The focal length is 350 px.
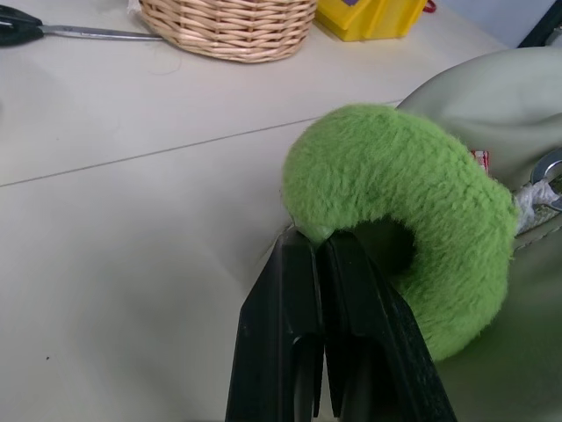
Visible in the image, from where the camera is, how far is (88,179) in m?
0.218

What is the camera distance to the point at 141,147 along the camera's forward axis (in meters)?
0.247

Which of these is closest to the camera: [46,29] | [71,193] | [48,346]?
[48,346]

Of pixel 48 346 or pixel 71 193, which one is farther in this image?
pixel 71 193

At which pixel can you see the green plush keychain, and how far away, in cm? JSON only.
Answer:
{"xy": [404, 202], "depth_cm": 7.6}

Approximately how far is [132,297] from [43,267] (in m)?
0.048

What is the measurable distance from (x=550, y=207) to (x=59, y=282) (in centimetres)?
20.4

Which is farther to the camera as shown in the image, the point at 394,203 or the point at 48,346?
the point at 48,346

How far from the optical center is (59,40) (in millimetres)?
303

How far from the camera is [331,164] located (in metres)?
0.077

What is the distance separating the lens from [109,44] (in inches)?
12.50

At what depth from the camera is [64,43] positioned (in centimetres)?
30.1

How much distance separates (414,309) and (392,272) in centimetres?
1.0

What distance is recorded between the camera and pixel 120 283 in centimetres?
18.1

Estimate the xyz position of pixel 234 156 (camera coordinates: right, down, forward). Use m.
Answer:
(-0.035, -0.044, 0.265)

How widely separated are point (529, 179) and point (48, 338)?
0.198 metres

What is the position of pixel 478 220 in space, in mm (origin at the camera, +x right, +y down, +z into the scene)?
(41, 2, 72)

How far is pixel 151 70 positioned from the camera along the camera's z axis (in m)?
0.307
